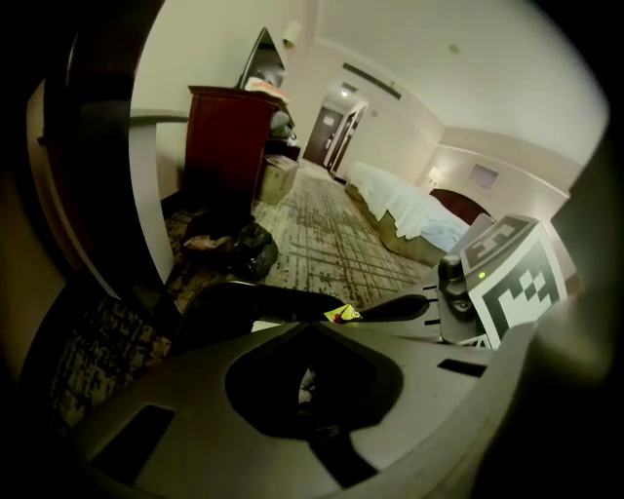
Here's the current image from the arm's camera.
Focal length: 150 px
(1) Would you say the spot at pixel 340,138 sits under 6.1 m away from the camera?
Solution: yep
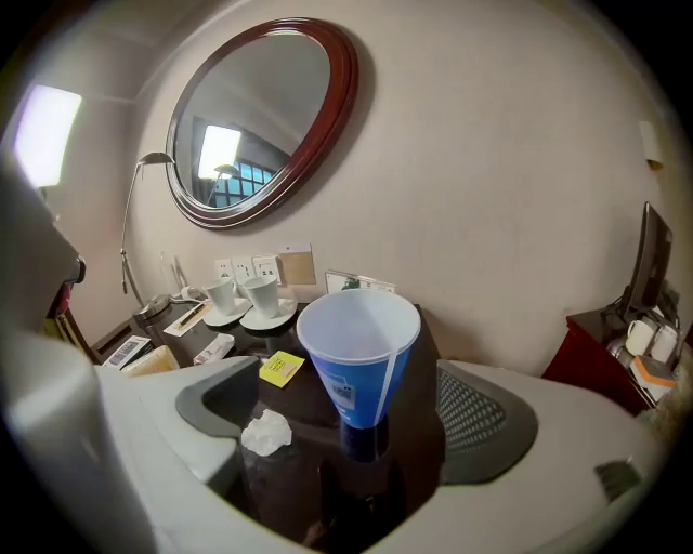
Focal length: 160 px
(2) Would you say the spot at pixel 325,154 sits under 0.8 m away from the camera?
Solution: yep
